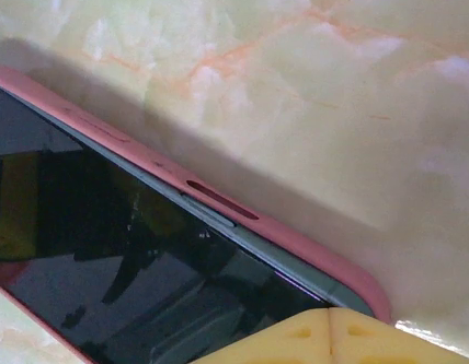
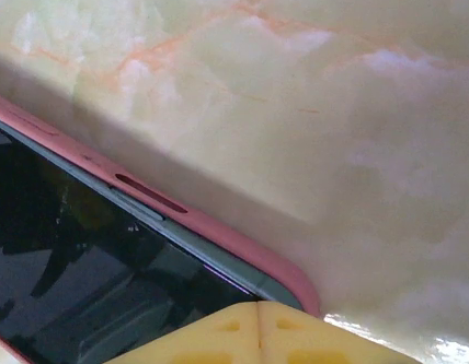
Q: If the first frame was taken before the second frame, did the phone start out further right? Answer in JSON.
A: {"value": "yes"}
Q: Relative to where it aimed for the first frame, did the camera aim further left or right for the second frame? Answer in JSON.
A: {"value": "right"}
